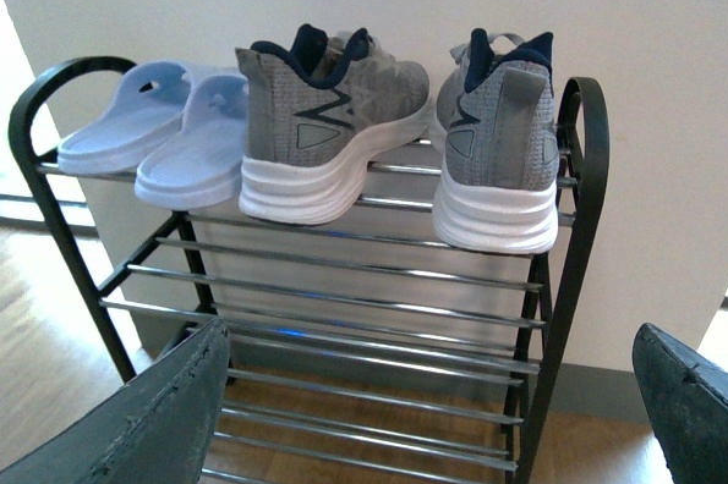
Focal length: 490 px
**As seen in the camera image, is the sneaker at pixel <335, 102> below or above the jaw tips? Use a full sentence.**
In the camera image, the sneaker at pixel <335, 102> is above the jaw tips.

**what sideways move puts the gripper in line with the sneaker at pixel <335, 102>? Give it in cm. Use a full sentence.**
In the left-right direction, the sneaker at pixel <335, 102> is displaced from the claw by 4.8 cm to the left.

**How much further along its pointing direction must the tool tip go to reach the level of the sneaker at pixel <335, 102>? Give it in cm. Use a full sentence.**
Measured along the approach axis, the fingertips are short of the sneaker at pixel <335, 102> by 25.8 cm.

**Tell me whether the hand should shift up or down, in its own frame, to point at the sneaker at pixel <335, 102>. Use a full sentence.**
For pointing at the sneaker at pixel <335, 102>, the required vertical shift in the gripper frame is down.

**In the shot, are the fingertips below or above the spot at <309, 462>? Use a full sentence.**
The fingertips appear above the spot at <309, 462> in the shot.

